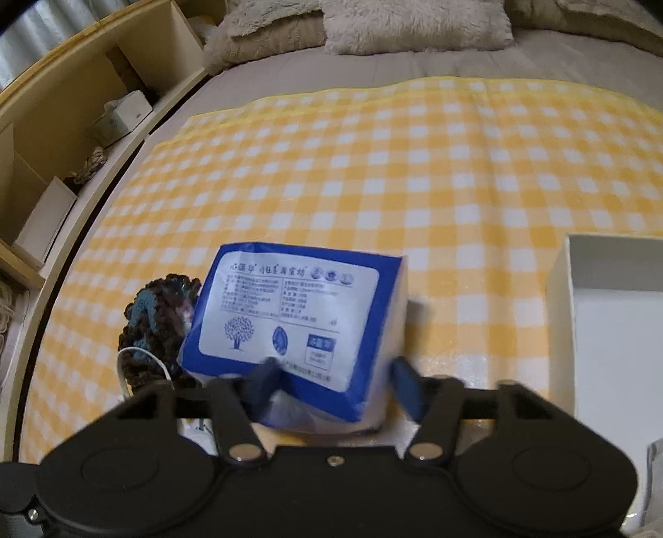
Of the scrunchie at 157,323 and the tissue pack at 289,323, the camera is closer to the tissue pack.
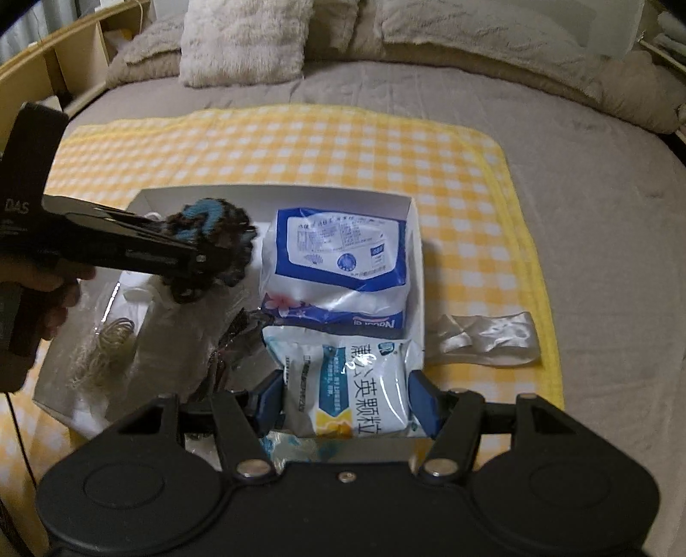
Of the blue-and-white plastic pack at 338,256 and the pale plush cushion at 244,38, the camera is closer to the blue-and-white plastic pack.
